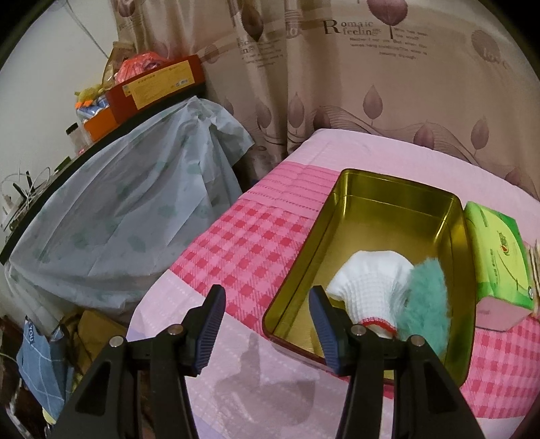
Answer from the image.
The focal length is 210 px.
<question>Determine whether the spot at pixel (208, 181) is positioned at a distance of less than 30cm from the camera. Yes or no?</question>
<answer>no</answer>
<question>Estimate depth: the spot at pixel (95, 262).</question>
<answer>around 46.0cm</answer>
<question>The spot at pixel (209, 275) nearer to the lens than the spot at pixel (259, 80)? Yes or no?</question>
<answer>yes</answer>
<question>Distance of the spot at pixel (333, 93) from the lens?</question>
<answer>around 45.7cm</answer>
